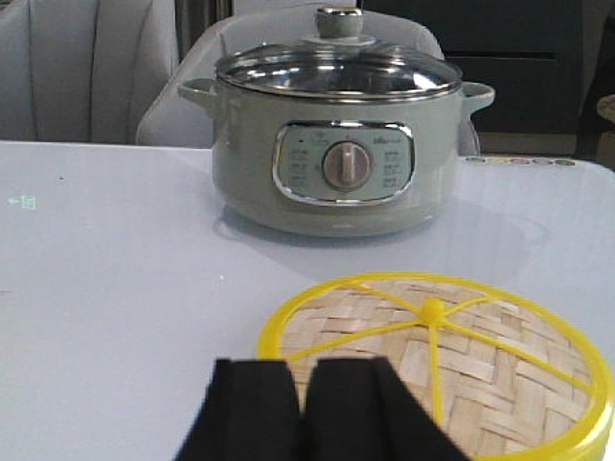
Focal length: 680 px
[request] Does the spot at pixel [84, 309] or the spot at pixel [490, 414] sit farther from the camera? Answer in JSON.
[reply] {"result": "spot at pixel [84, 309]"}
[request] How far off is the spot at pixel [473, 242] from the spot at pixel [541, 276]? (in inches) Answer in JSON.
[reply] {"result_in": 3.1}
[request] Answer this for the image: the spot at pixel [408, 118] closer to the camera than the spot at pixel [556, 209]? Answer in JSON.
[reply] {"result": true}
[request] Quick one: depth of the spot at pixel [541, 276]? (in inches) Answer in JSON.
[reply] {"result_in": 23.1}
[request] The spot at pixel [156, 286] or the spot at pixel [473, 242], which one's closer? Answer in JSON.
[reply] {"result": "spot at pixel [156, 286]"}
